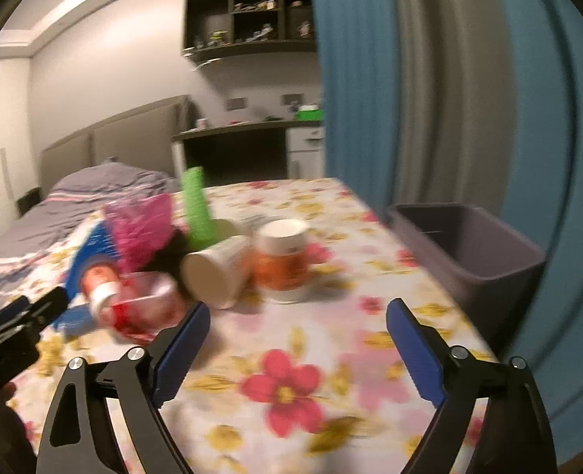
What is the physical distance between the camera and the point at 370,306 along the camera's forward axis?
245mm

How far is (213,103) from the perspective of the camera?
1.659 m

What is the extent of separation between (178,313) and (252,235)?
0.149 meters

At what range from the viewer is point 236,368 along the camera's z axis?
18.6cm

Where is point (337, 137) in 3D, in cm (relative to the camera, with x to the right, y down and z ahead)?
(22.5, -49.3, 111.4)

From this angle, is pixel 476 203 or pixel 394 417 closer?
pixel 394 417

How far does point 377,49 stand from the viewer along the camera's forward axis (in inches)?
20.38

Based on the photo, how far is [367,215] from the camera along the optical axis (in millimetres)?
452

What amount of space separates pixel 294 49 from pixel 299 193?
5.295 ft

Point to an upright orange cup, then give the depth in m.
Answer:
(282,266), 0.241 m

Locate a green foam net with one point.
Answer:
(197, 207)

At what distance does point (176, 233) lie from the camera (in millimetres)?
266

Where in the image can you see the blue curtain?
[516,102]

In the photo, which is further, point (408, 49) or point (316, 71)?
point (316, 71)

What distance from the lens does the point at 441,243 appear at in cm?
43.6

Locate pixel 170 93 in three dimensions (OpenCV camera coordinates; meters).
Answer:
(-0.998, -1.177, 1.537)

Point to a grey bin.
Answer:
(470, 246)

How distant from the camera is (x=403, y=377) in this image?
16.4 centimetres

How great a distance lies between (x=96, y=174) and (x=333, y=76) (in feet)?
5.579

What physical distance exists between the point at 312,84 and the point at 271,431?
2084mm
